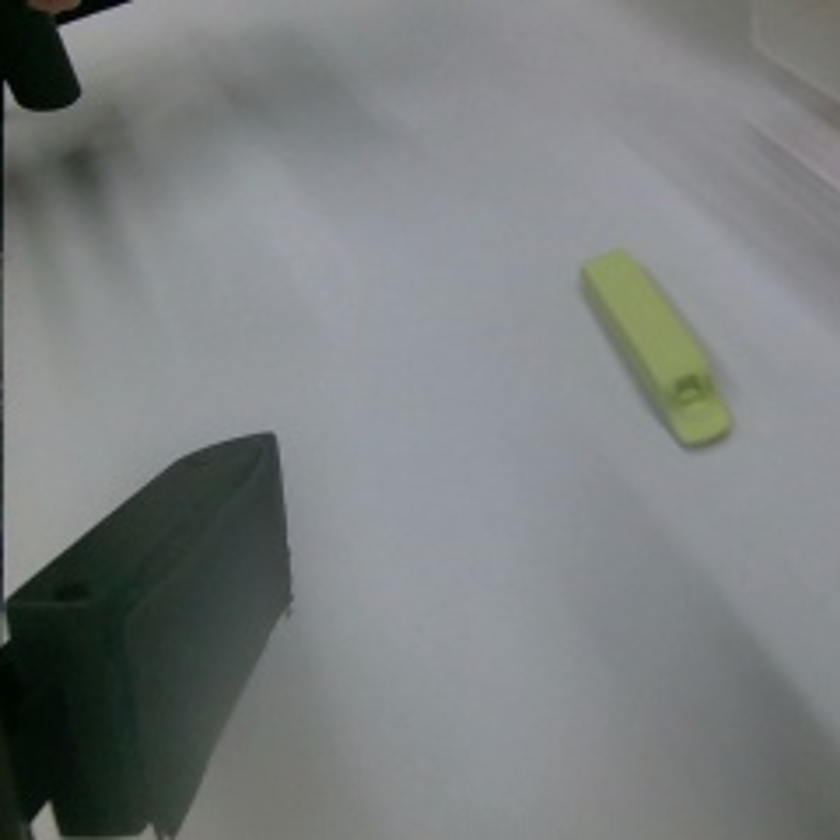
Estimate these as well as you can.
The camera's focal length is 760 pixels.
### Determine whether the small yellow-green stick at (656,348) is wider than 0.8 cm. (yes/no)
Yes.

